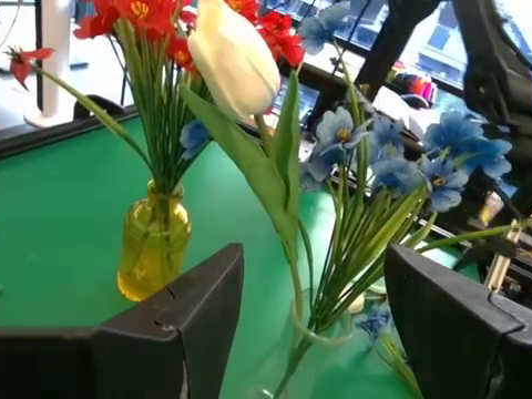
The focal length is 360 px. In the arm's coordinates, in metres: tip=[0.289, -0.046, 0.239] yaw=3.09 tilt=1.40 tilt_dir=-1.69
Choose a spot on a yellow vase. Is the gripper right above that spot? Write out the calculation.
Yellow vase: at (152, 241)
Spot straight below the gripper: below the picture
Gap right in the picture ≈ -0.072 m
Gap up in the picture ≈ 0.185 m
Picture right, in the arm's axes = (cos(yaw), sin(yaw)) = (cos(3.09), sin(3.09)) = (-0.999, 0.052)
Picture up, in the arm's axes = (-sin(yaw), cos(yaw)) = (-0.052, -0.999)
Move = gap right × picture right + gap up × picture up = -0.072 × (-0.999, 0.052) + 0.185 × (-0.052, -0.999) = (0.062, -0.189) m
Goal = tip + move = (0.289, -0.046) + (0.062, -0.189) = (0.351, -0.235) m
Distance to move = √(0.062² + (-0.189)²) = 0.199 m
Lined up (within 0.02 m)? 0.199 ≥ 0.02, so no
